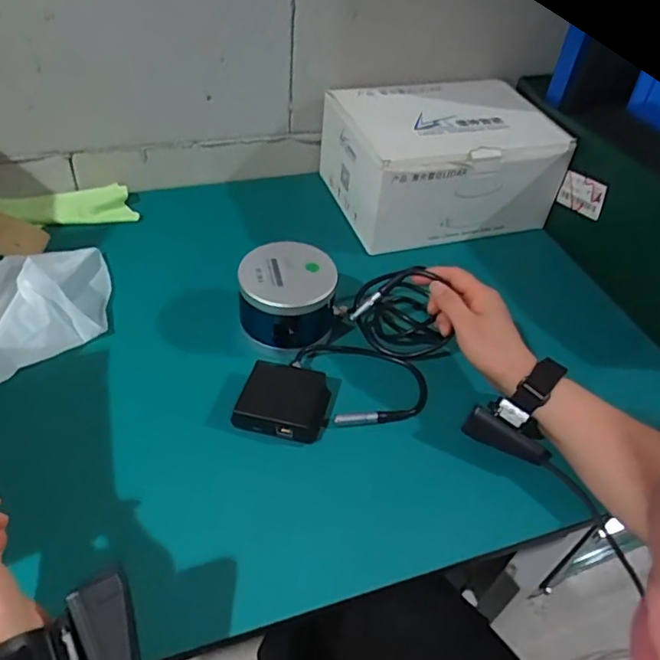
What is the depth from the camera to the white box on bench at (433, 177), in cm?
77.6
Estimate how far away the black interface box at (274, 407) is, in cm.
53.8
